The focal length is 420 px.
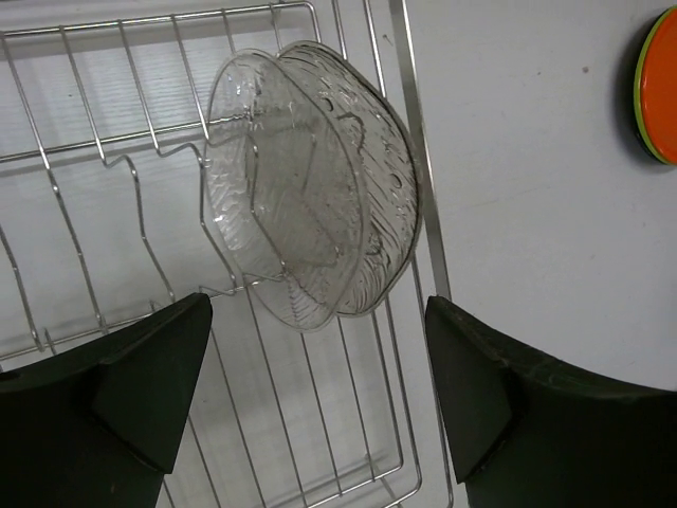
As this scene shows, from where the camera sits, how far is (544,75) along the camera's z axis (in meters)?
0.368

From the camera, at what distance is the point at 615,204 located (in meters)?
0.422

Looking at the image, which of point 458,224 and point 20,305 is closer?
point 20,305

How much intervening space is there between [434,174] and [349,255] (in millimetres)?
170

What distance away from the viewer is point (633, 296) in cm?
45.2

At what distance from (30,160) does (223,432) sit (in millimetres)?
228

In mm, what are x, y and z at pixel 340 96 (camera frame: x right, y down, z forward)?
(5, -76, 196)

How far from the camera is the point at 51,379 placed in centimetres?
7.3

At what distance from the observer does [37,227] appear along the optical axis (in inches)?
10.07

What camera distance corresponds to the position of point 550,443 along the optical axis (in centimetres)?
6.3

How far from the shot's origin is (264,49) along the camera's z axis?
286 mm

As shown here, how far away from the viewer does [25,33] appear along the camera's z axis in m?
0.238

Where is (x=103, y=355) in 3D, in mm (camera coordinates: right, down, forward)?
(-49, 21, 89)

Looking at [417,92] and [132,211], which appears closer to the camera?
[132,211]

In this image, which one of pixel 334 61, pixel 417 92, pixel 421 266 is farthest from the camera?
pixel 421 266

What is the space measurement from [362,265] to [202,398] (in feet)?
0.589

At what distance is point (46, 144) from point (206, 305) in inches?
7.36
